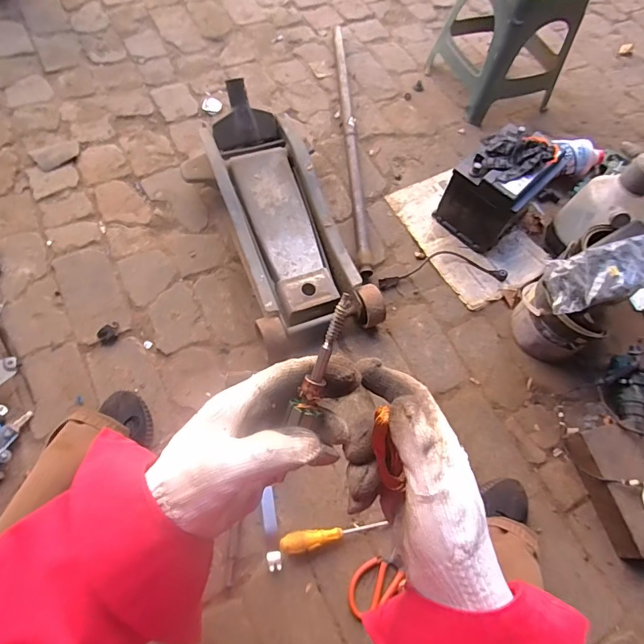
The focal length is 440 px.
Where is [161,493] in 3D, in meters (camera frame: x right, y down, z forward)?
(-0.091, 0.097, 0.246)

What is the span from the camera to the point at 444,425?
0.30m

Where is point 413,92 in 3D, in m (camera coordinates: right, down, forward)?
(0.267, -0.673, 1.277)

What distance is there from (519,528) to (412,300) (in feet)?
1.65

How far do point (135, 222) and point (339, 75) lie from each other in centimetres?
71.2

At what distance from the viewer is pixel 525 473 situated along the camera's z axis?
847mm

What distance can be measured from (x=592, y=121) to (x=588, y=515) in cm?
108.8

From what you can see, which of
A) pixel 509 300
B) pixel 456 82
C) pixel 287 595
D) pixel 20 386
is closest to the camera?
pixel 287 595

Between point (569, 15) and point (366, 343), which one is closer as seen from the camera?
point (366, 343)

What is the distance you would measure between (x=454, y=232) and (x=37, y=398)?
966 millimetres

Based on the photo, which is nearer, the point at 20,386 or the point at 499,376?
the point at 20,386

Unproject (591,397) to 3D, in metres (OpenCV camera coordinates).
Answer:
(0.571, 0.160, 0.922)

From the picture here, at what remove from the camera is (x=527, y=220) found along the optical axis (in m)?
1.10

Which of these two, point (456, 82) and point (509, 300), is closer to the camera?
point (509, 300)

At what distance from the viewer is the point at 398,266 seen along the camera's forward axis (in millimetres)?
1022

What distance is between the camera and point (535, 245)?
1.07 meters

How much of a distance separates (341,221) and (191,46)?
29.27 inches

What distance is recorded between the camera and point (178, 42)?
1280 mm

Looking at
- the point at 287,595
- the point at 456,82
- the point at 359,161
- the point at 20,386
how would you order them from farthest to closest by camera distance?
the point at 456,82 > the point at 359,161 > the point at 20,386 > the point at 287,595

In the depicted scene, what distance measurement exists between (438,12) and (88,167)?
1.22 metres

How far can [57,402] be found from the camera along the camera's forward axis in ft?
2.64

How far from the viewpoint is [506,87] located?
124.6 centimetres

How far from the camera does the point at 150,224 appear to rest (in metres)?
1.01
